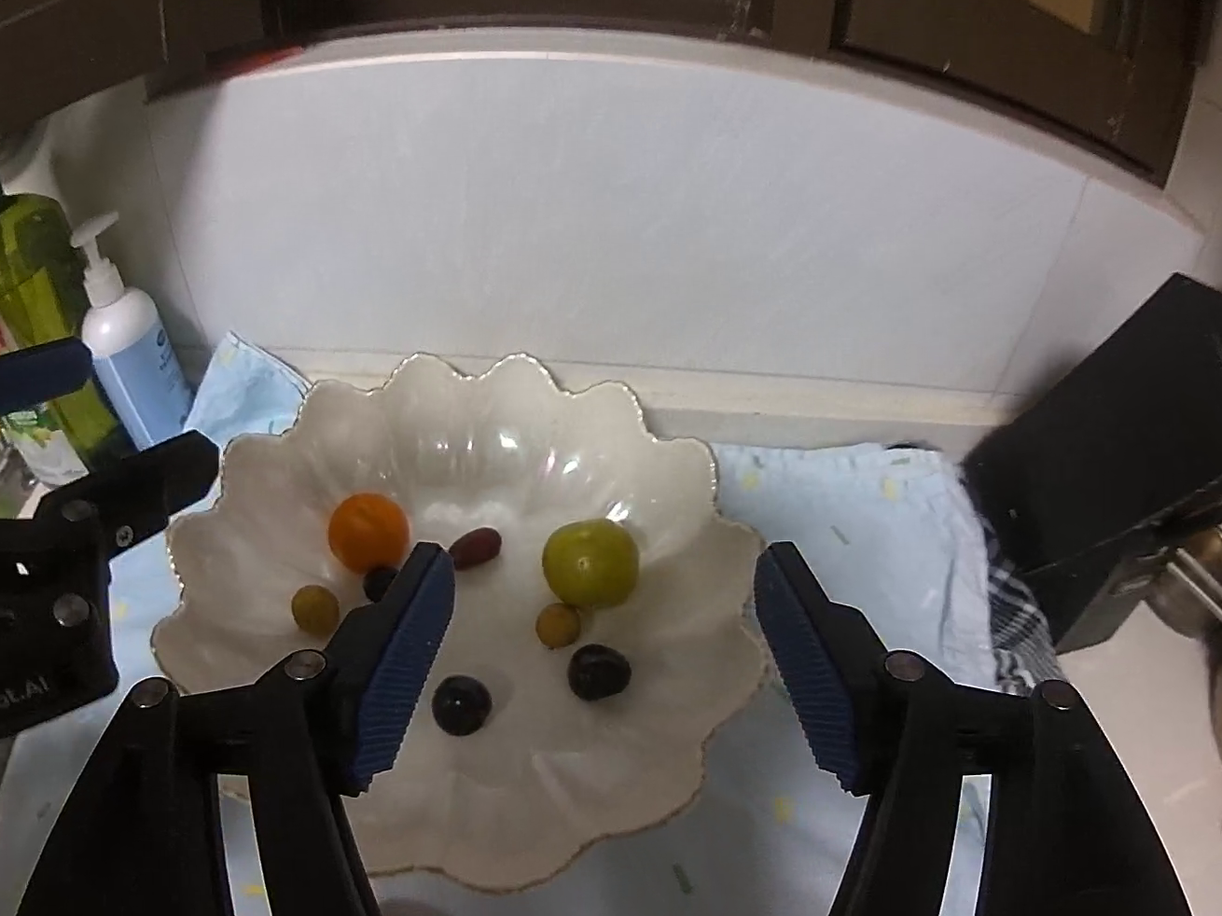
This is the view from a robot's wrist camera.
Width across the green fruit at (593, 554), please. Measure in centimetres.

4.7 cm.

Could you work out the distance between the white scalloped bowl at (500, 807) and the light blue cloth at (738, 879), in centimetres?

11.1 cm.

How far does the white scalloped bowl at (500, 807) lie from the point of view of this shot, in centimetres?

18.7 cm.

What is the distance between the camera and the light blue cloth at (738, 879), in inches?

7.1 in.

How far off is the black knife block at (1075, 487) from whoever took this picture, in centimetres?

25.4 cm.

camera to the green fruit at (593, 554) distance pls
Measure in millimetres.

263 mm.

